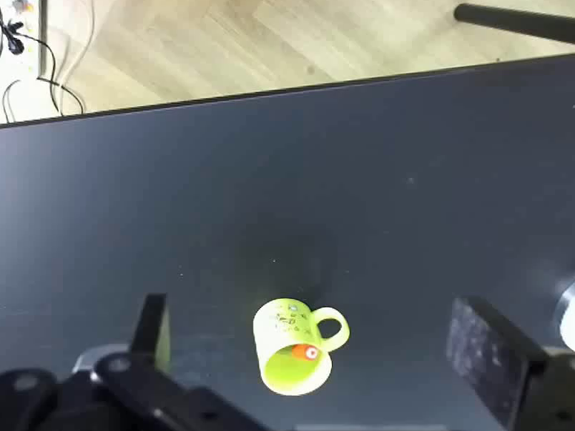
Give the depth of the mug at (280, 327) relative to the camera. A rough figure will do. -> 65 cm
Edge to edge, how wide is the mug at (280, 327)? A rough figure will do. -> 10 cm
